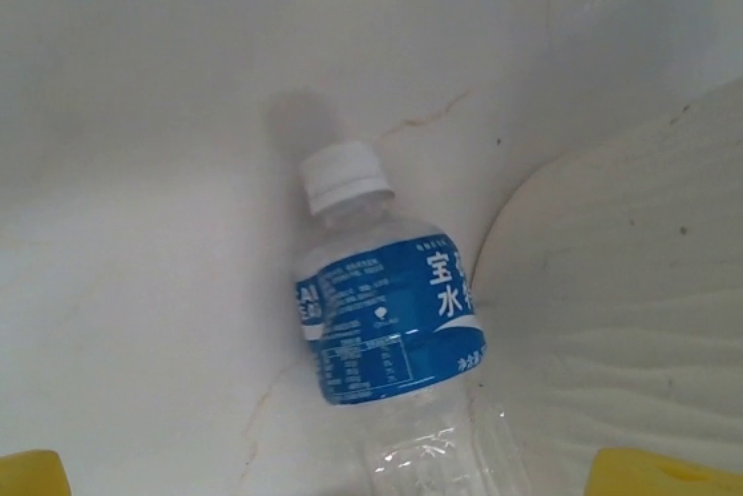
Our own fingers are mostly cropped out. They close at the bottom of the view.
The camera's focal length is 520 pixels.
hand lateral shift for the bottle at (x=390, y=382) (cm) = right by 2
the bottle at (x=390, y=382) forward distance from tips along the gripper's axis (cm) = 6
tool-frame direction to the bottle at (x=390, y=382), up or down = down
